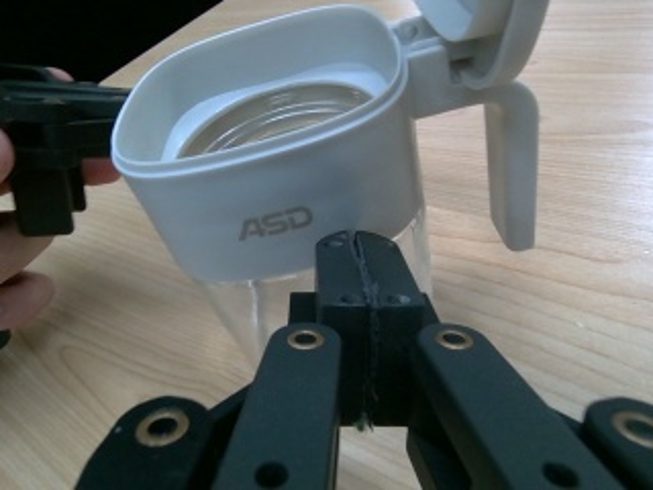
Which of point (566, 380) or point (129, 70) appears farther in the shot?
point (129, 70)

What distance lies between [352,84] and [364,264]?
0.071 metres

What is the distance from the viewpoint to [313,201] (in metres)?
0.104

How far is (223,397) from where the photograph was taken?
16.7 cm

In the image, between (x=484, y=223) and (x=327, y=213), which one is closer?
(x=327, y=213)

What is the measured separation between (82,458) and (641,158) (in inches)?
10.56

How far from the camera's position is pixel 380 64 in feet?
0.425

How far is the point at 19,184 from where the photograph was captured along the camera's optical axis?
14.8 cm

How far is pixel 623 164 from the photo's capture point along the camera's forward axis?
206 mm

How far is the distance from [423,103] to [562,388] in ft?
0.329

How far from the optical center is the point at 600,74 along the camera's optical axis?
26.0 centimetres

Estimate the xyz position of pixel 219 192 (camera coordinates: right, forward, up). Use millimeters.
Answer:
(-25, 102, 12)

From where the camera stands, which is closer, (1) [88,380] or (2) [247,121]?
(2) [247,121]

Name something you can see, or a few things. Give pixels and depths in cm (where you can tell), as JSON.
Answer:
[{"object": "collar", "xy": [274, 184]}, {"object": "handle", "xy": [513, 162], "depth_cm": 13.1}]

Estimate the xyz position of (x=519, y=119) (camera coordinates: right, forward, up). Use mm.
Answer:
(53, 123, 35)

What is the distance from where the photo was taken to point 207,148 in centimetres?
13.6

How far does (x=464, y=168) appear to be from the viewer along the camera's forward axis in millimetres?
229

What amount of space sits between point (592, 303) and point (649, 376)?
0.030 m
